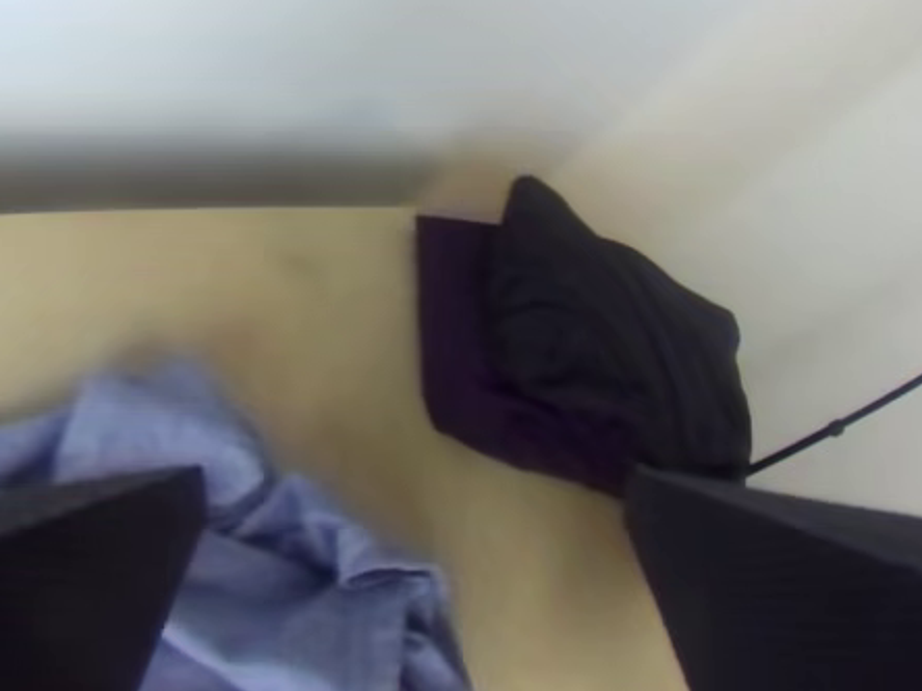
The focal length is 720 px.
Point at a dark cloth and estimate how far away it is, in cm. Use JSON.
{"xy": [578, 353], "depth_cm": 42.2}
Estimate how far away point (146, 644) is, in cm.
8.4
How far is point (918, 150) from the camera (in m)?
1.402
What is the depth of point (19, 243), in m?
0.307
